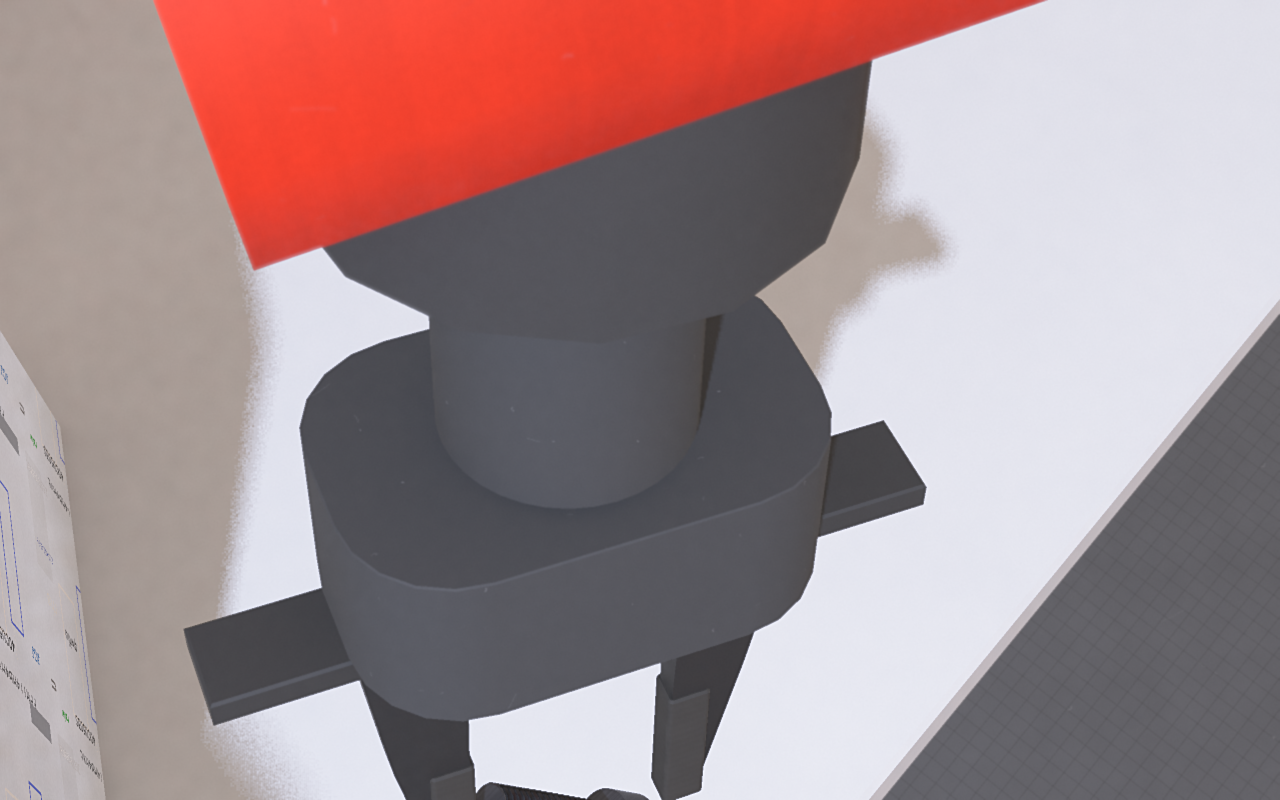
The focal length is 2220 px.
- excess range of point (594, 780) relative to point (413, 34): 36.2 cm
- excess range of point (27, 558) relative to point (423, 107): 32.0 cm
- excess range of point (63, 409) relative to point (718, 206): 35.9 cm
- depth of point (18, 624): 52.6 cm
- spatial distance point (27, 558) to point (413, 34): 36.0 cm
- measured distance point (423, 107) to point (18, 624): 33.1 cm
